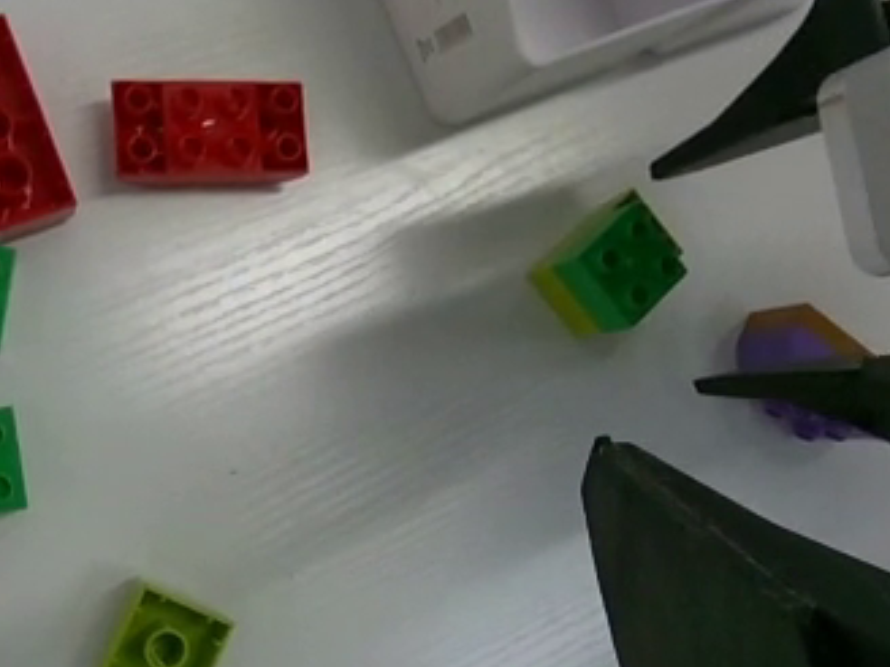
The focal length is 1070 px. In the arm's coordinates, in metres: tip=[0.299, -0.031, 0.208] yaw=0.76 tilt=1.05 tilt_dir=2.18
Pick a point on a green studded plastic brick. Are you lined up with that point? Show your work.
Green studded plastic brick: at (166, 646)
Spot straight below the gripper: (146, 487)
Error right in the image: about 0.006 m
Error up in the image: about -0.049 m
Image right, in the arm's axes = (cos(yaw), sin(yaw)) = (cos(0.76), sin(0.76)) = (0.725, 0.689)
Image up, in the arm's axes = (-sin(yaw), cos(yaw)) = (-0.689, 0.725)
Move = error right * image right + error up * image up = 0.006 * (0.725, 0.689) + (-0.049) * (-0.689, 0.725) = (0.038, -0.031) m
New position = tip + move = (0.299, -0.031) + (0.038, -0.031) = (0.337, -0.062) m
Length of the move = sqrt(0.038^2 + (-0.031)^2) = 0.049 m
Lined up (within 0.02 m)? 0.049 >= 0.02, so no
